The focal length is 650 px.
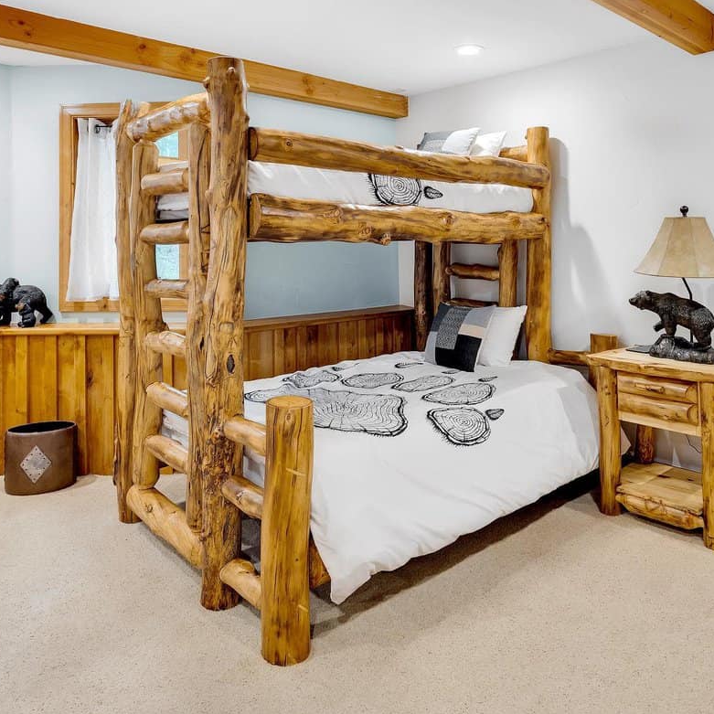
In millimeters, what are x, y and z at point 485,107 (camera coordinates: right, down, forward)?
(807, -1560, 4080)

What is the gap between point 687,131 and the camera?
3.20 m

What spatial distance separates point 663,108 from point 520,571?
94.4 inches

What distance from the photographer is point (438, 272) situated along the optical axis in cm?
425

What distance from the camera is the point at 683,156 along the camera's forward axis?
3215 mm

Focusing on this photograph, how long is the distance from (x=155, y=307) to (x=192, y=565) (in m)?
1.13

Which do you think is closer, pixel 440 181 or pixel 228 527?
pixel 228 527

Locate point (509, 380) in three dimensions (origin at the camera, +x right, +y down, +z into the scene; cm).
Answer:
(76, 12, 321)

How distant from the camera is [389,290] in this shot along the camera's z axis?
193 inches

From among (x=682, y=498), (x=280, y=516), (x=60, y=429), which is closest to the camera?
(x=280, y=516)

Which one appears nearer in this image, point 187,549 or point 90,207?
point 187,549

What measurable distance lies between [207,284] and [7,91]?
247cm

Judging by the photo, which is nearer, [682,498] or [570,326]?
[682,498]

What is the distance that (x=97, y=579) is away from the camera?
2.53 meters

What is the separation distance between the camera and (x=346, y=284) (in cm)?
465

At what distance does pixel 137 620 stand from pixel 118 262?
1.56 m

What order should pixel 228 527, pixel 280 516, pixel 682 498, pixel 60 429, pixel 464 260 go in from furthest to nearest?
pixel 464 260 → pixel 60 429 → pixel 682 498 → pixel 228 527 → pixel 280 516

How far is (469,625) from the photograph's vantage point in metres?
2.19

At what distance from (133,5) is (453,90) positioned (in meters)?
2.14

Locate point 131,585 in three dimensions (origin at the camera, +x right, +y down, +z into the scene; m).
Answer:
(-0.86, 0.87, 2.49)

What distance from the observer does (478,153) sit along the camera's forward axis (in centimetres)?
374

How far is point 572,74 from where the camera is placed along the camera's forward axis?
11.9 feet

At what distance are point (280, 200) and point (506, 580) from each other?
1688 millimetres
